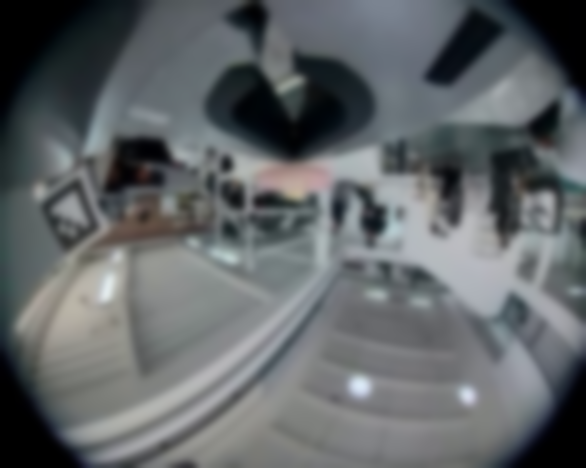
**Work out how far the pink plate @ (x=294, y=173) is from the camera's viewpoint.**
0.33 m

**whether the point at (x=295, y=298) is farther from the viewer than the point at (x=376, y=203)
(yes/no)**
yes

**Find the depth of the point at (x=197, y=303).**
1.90 m

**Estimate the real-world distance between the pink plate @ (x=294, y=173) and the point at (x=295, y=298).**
1.93 m

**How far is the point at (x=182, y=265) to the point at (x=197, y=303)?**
1.89 m

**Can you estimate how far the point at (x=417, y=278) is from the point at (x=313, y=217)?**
4.42 m

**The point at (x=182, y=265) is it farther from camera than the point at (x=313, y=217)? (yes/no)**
yes

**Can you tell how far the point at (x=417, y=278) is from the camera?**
3.65 m

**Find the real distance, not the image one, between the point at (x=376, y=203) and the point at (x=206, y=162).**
2.54 m

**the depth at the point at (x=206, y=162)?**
1.88 m

